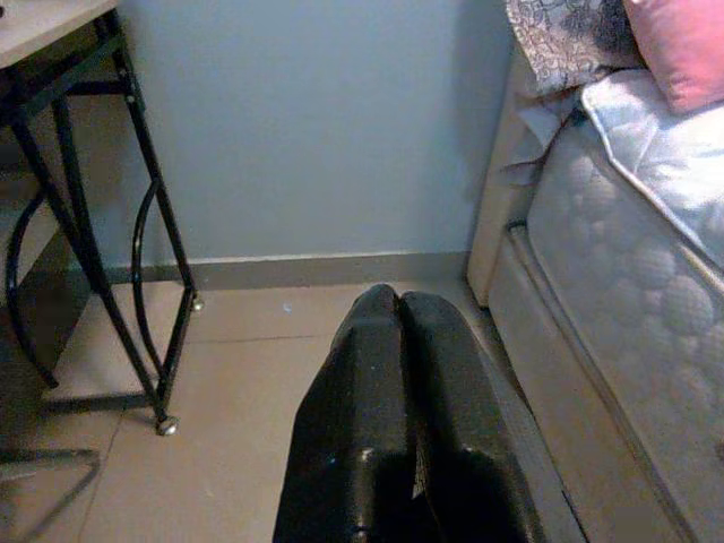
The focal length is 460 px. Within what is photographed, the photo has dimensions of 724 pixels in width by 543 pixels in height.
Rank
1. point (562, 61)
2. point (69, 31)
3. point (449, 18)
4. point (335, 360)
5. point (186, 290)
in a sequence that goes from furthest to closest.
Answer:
point (186, 290) → point (449, 18) → point (562, 61) → point (69, 31) → point (335, 360)

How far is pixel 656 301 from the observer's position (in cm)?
52.3

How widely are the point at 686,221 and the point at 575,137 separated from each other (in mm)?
253

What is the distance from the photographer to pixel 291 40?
2.639 ft

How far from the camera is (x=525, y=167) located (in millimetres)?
813

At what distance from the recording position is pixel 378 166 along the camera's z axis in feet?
3.186

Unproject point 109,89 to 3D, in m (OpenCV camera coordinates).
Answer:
(-0.439, -0.304, 0.778)

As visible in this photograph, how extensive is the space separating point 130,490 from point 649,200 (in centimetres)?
92.5

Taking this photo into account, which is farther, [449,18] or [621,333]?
[449,18]

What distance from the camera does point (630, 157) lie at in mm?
588

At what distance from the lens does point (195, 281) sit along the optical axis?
1.119 meters

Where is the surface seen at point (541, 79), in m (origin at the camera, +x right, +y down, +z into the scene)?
(0.255, -0.271, 0.658)

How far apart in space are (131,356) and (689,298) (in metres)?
0.796

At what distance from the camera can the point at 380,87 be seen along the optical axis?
34.11 inches

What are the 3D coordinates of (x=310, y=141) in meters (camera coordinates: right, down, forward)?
(-0.110, -0.254, 0.925)

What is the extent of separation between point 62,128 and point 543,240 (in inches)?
29.05

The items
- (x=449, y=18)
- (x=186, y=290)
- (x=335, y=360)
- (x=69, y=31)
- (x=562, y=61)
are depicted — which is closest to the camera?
(x=335, y=360)

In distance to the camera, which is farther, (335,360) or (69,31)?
(69,31)

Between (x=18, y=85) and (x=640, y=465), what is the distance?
2.778ft

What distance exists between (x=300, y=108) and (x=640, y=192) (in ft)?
1.979

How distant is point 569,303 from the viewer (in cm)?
70.0

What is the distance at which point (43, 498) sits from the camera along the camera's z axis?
0.793 metres

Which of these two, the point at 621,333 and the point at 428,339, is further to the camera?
the point at 621,333
